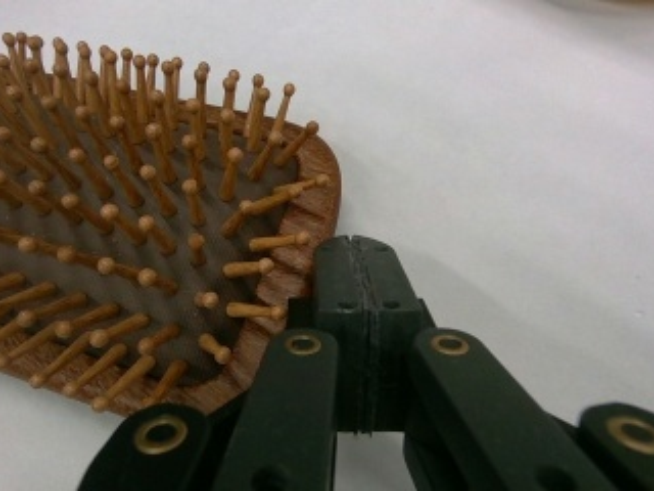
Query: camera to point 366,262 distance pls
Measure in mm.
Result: 87
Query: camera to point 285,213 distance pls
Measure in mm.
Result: 97
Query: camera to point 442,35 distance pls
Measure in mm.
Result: 156
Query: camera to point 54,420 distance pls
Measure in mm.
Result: 102
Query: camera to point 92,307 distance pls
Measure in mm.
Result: 92
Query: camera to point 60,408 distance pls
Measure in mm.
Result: 104
